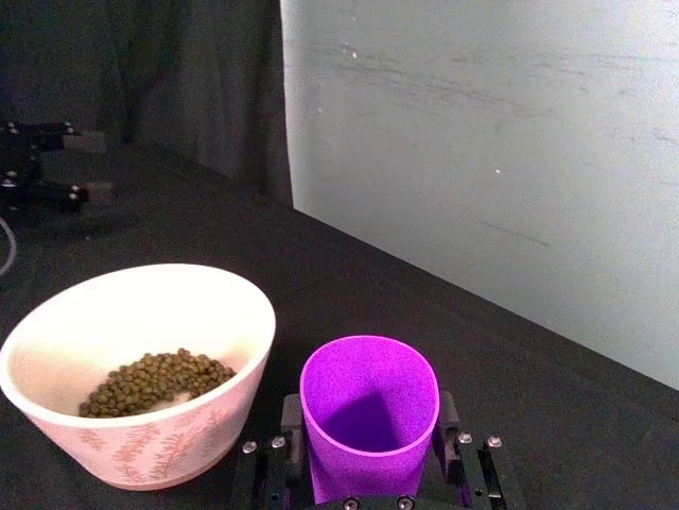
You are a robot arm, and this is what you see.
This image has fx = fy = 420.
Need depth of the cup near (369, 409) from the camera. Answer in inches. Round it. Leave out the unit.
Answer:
7
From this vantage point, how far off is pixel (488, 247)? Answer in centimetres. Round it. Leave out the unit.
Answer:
71
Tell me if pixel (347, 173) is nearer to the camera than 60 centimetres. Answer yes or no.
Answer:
No
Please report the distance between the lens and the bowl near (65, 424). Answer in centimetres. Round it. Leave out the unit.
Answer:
17
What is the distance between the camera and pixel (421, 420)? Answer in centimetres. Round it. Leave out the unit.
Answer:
16
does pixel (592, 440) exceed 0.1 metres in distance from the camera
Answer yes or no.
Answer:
Yes
